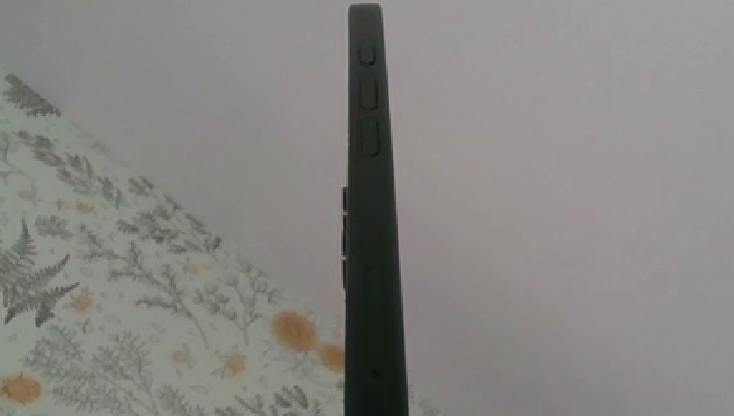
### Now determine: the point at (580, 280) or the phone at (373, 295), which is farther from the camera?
the point at (580, 280)

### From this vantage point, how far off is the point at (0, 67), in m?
0.639m

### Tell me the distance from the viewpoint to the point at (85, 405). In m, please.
0.443m

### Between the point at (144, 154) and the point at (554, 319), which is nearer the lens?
the point at (554, 319)

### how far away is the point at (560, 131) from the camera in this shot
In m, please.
0.450m

